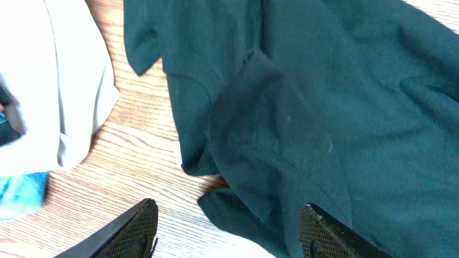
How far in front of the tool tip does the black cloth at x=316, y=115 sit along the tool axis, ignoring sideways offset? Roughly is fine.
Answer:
14 cm
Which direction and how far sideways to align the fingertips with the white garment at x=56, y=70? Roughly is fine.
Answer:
16 cm left
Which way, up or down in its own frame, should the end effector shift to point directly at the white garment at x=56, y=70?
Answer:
up
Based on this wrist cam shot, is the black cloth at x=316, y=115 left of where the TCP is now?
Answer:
no
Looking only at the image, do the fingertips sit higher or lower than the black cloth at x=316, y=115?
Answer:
lower
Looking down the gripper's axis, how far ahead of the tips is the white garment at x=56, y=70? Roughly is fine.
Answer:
14 cm
